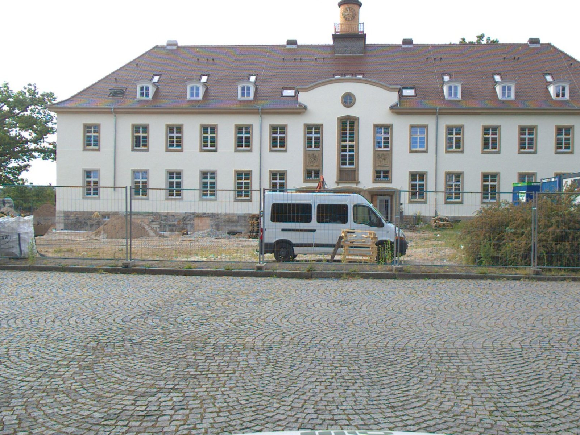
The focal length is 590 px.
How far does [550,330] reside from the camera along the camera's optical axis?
24.6 ft

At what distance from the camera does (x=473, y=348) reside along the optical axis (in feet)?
21.5

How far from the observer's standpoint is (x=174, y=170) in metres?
50.4

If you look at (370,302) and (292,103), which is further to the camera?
(292,103)

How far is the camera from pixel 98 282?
12.5 m

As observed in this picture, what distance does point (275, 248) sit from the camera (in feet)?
69.3

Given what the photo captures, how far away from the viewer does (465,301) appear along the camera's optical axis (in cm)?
992

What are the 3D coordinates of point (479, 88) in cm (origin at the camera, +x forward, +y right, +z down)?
(4978, 1630, -1061)

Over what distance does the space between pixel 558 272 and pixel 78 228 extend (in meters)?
44.4

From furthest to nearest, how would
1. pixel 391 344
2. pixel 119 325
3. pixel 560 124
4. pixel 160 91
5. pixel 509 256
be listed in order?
pixel 160 91
pixel 560 124
pixel 509 256
pixel 119 325
pixel 391 344

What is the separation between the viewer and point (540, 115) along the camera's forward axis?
47.2 m

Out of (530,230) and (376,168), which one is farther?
(376,168)

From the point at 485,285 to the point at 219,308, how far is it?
249 inches

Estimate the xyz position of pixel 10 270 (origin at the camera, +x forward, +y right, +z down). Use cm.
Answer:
(1552, -725, 132)

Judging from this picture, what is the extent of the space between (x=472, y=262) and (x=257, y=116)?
35.9 m

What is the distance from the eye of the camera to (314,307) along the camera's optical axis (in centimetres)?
924

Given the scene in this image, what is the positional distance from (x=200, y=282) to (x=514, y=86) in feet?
141

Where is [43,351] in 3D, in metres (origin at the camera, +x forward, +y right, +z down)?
(6.57, -2.71, 1.40)

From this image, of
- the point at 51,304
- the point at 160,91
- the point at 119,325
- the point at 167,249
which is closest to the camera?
the point at 119,325

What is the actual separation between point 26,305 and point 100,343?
10.5 ft

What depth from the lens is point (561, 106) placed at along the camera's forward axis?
46796mm

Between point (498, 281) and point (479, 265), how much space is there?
1456 millimetres

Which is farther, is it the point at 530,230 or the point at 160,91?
the point at 160,91
